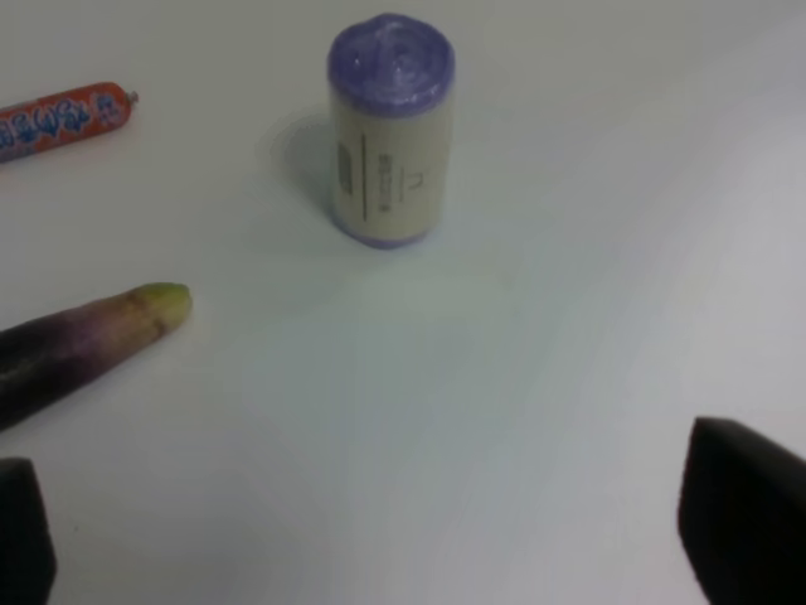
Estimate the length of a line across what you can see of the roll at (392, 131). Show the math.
Real size ≈ 5.8 cm
Opposite edges: (335, 131), (451, 131)
Size in the image = 451 − 335 = 116 px
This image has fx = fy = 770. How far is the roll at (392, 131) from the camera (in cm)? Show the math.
Depth = focal length × real size ÷ size in the image = 770 × 5.8 ÷ 116 = 38.5 cm
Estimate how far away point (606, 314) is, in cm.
43.7
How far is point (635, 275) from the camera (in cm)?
45.2
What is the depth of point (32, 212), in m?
0.46
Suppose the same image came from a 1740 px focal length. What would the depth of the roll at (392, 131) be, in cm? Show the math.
Depth = focal length × real size ÷ size in the image = 1740 × 5.8 ÷ 116 = 87.0 cm
